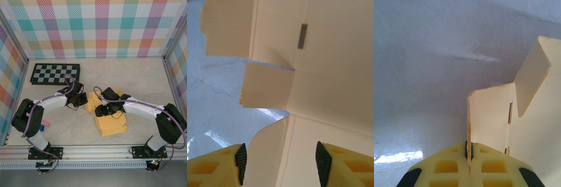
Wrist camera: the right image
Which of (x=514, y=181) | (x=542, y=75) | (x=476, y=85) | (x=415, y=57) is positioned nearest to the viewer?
(x=514, y=181)

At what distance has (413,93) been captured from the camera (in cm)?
11.3

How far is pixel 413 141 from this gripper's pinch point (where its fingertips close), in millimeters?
51

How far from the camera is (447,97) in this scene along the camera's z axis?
4.97 inches

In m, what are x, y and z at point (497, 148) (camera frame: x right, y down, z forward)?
(0.026, 0.049, 0.134)

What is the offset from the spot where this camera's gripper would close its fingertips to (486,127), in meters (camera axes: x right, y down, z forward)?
(0.013, -0.009, 0.026)

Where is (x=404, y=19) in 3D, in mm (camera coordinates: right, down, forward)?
(-42, -49, 102)

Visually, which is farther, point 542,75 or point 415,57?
point 415,57

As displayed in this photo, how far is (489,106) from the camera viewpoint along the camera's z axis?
0.114 metres

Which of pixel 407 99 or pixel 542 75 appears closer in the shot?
pixel 542 75

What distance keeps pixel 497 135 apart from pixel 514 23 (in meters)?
0.106

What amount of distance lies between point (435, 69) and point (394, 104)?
3.9cm

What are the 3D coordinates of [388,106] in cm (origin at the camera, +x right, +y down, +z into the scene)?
(-5.5, 0.9, 10.7)

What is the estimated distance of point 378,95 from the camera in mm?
103

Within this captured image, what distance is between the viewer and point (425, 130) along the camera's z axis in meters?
0.122

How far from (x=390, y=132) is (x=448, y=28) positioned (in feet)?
0.289

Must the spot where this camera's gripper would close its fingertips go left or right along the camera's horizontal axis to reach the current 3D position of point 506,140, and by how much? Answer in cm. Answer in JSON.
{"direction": "right", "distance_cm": 3.4}

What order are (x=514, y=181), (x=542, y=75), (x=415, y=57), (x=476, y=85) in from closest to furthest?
1. (x=514, y=181)
2. (x=542, y=75)
3. (x=415, y=57)
4. (x=476, y=85)

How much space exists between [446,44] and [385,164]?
0.101m

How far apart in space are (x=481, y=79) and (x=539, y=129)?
89 mm

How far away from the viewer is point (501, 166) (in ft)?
0.225

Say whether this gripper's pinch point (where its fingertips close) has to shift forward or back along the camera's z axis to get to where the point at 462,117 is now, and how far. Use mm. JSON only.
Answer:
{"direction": "forward", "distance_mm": 44}

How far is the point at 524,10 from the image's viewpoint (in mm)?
148

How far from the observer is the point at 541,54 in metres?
0.090

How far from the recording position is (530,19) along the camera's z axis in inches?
6.04

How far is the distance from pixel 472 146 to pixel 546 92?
0.371 ft

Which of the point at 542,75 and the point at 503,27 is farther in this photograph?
the point at 503,27
